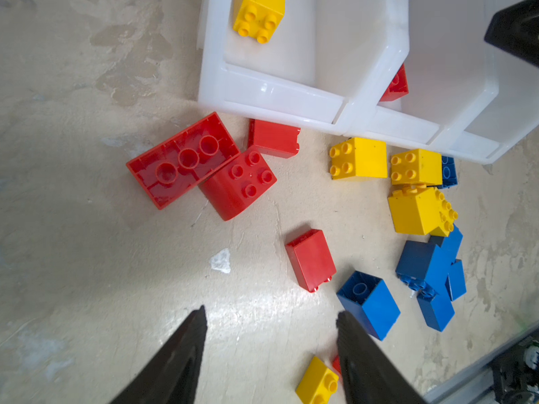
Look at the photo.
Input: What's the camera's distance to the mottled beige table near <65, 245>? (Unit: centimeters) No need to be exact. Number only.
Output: 13
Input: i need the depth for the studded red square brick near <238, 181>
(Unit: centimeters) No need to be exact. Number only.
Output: 16
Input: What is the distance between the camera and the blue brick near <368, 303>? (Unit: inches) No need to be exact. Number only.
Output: 7
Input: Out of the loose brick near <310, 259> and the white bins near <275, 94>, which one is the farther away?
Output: loose brick
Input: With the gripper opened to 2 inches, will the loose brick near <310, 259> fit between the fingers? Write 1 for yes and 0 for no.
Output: 1
